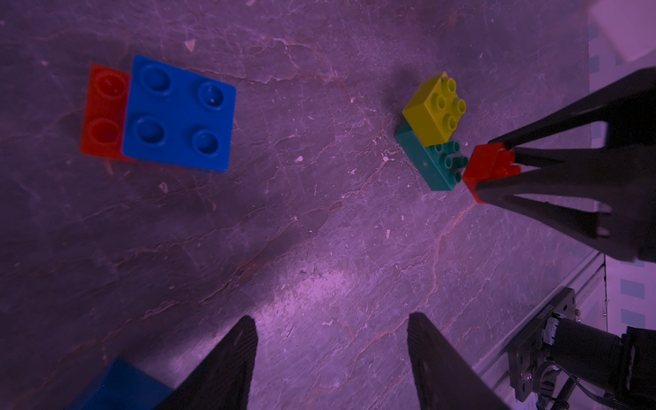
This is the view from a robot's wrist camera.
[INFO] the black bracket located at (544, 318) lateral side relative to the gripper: Right.
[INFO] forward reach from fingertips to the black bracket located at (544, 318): 6 inches.
